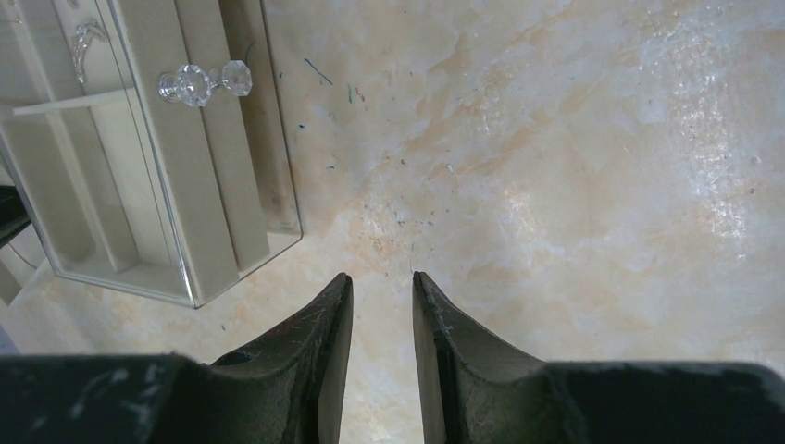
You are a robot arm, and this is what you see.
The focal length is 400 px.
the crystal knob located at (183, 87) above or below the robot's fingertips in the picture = Above
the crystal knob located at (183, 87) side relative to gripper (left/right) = Left
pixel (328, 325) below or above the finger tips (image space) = Below
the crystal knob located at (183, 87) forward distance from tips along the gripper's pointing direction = 0.084 m
